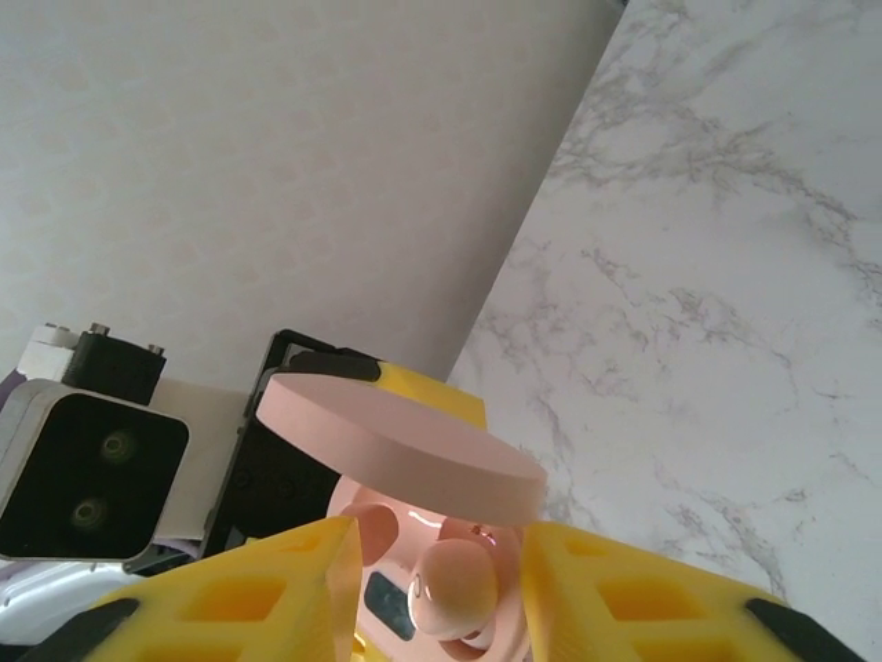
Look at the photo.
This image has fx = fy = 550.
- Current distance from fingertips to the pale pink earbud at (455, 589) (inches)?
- 0.4 inches
